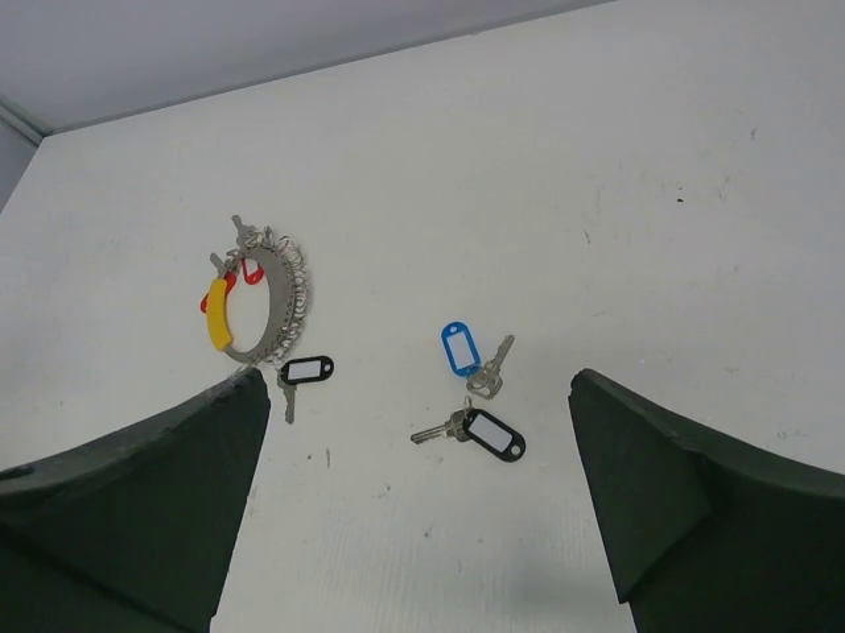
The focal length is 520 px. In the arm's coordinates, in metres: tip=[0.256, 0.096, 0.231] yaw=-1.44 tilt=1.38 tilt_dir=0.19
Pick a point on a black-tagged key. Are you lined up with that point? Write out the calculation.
Black-tagged key: pixel (495, 433)
Where the gripper would land if lowered vertically: (531, 497)
Error right in the picture ≈ -0.020 m
Error up in the picture ≈ 0.044 m
Picture right, in the arm's axes = (cos(yaw), sin(yaw)) = (cos(-1.44), sin(-1.44)) = (0.130, -0.991)
Picture up, in the arm's axes = (-sin(yaw), cos(yaw)) = (0.991, 0.130)
Move = error right · picture right + error up · picture up = -0.020 · (0.130, -0.991) + 0.044 · (0.991, 0.130) = (0.041, 0.026) m
New position = tip + move = (0.256, 0.096) + (0.041, 0.026) = (0.297, 0.122) m
Distance to move = √(0.041² + 0.026²) = 0.049 m
Lined up (within 0.02 m)? 0.049 ≥ 0.02, so no
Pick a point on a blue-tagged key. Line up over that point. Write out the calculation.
Blue-tagged key: pixel (458, 348)
Where the gripper would land if lowered vertically: (531, 497)
Error right in the picture ≈ -0.044 m
Error up in the picture ≈ 0.112 m
Picture right, in the arm's axes = (cos(yaw), sin(yaw)) = (cos(-1.44), sin(-1.44)) = (0.130, -0.991)
Picture up, in the arm's axes = (-sin(yaw), cos(yaw)) = (0.991, 0.130)
Move = error right · picture right + error up · picture up = -0.044 · (0.130, -0.991) + 0.112 · (0.991, 0.130) = (0.105, 0.058) m
New position = tip + move = (0.256, 0.096) + (0.105, 0.058) = (0.361, 0.154) m
Distance to move = √(0.105² + 0.058²) = 0.120 m
Lined up to begin with (within 0.02 m)? 0.120 ≥ 0.02, so no
